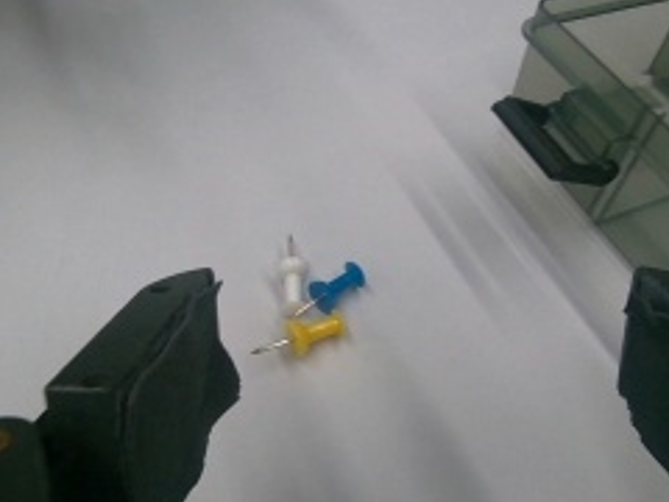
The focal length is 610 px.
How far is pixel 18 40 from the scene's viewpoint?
0.216 meters

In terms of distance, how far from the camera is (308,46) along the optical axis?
22.1 cm

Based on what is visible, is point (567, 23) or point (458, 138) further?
point (458, 138)

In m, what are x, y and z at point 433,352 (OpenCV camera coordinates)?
(0.024, 0.025, 0.146)

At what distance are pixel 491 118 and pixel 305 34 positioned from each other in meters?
0.076

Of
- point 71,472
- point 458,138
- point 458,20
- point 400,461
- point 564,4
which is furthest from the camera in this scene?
point 458,20

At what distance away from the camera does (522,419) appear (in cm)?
13.6

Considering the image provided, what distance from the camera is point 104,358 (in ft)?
0.223

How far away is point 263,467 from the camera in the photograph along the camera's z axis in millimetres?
129

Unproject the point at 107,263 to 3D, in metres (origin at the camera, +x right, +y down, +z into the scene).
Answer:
(-0.058, 0.003, 0.160)

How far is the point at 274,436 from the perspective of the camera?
0.437 feet

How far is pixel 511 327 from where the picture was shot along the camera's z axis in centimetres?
15.1

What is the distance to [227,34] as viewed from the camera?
22.3cm

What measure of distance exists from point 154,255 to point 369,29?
0.123m

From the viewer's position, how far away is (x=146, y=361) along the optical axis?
68 millimetres

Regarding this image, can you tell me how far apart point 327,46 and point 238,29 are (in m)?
0.034

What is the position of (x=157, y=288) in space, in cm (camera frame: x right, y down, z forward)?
(-2.5, 0.5, 8.8)

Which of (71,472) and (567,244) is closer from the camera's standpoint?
(71,472)

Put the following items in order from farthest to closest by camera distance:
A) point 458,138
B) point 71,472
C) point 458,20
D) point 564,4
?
point 458,20
point 458,138
point 564,4
point 71,472

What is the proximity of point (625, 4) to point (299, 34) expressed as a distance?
0.110m

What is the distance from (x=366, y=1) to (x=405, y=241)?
12.0cm

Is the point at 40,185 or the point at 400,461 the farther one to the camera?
the point at 40,185

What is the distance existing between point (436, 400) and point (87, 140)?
128 millimetres
